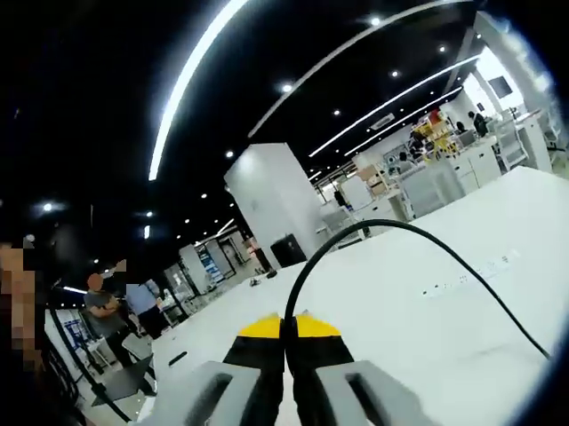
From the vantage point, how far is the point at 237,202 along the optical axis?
10.870 feet

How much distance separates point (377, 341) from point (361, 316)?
0.07 meters

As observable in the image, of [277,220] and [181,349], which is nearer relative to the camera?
[181,349]

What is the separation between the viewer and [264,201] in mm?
2958

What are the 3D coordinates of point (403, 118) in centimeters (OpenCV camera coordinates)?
(349.3, -323.7, 417.1)

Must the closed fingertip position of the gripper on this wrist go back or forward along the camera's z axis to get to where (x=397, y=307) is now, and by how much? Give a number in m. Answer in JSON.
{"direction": "forward", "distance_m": 0.080}

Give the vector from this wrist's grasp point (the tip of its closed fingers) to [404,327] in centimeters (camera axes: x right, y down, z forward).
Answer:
(12.7, 6.4, 3.9)

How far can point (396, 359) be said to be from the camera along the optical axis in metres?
0.13

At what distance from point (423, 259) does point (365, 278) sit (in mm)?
128

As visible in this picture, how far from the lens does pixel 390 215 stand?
6.174ft

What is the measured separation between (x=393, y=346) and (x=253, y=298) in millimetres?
569

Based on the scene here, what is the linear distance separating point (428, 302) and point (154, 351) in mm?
793

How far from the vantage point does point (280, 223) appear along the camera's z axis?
9.460 ft

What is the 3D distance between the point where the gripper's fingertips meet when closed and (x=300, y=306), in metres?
0.29

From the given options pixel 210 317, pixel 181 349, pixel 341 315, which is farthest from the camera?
pixel 210 317

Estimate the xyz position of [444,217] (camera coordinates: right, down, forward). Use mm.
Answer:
(399, -20, 351)

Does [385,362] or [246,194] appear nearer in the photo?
[385,362]

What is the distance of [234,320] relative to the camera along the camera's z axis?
0.50 meters

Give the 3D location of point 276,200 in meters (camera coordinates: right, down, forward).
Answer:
(-0.150, -0.387, 2.812)

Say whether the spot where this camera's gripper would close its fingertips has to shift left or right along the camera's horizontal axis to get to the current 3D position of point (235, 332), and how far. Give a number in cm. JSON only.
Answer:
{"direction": "left", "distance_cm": 14.2}

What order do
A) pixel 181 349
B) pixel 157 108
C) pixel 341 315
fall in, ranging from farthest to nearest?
1. pixel 157 108
2. pixel 181 349
3. pixel 341 315

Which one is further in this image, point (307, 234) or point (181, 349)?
point (307, 234)

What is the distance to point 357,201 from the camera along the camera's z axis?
2132 millimetres

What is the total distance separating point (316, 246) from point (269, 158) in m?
1.64

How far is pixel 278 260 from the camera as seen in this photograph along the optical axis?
267.7 cm

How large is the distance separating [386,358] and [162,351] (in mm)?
662

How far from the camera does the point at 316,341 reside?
0.255 ft
